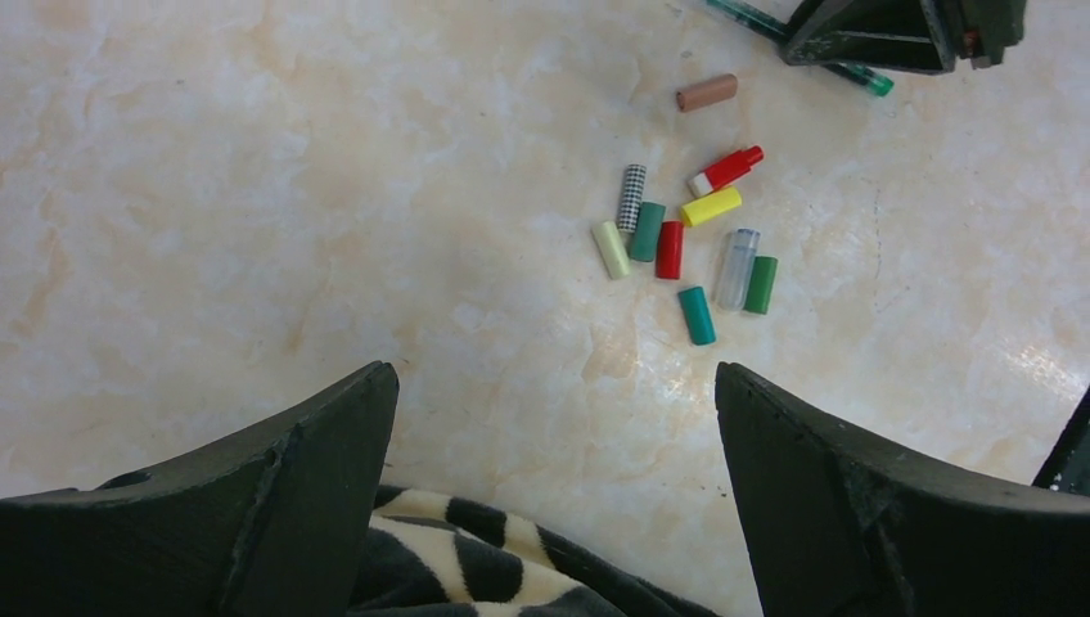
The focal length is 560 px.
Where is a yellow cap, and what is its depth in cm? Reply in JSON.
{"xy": [720, 202], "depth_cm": 29.1}
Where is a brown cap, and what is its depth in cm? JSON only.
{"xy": [714, 90], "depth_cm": 29.2}
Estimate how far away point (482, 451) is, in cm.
29.7
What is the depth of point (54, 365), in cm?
28.8
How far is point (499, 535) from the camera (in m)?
0.279
